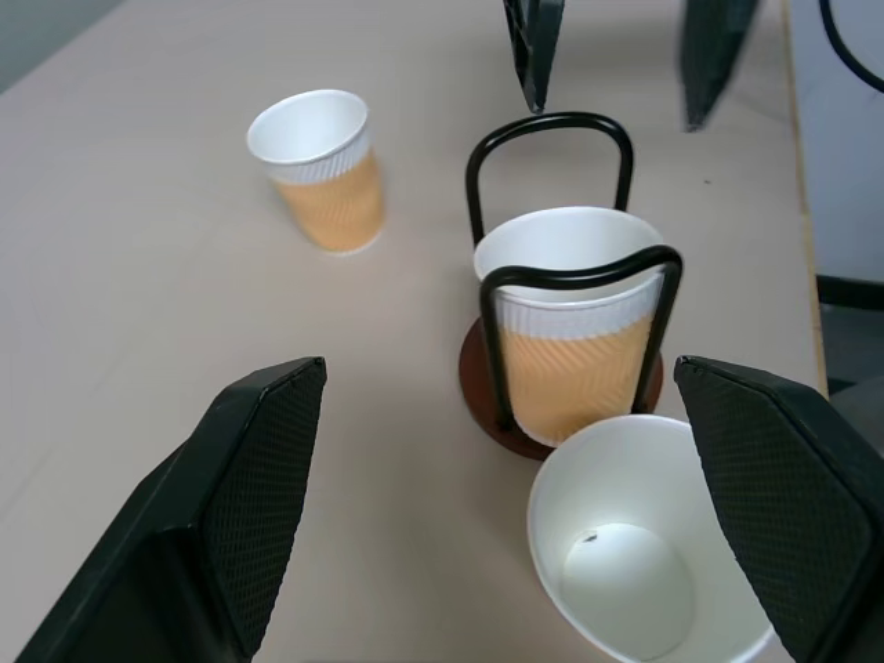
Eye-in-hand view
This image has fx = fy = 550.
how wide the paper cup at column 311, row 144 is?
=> It's about 0.061 meters across.
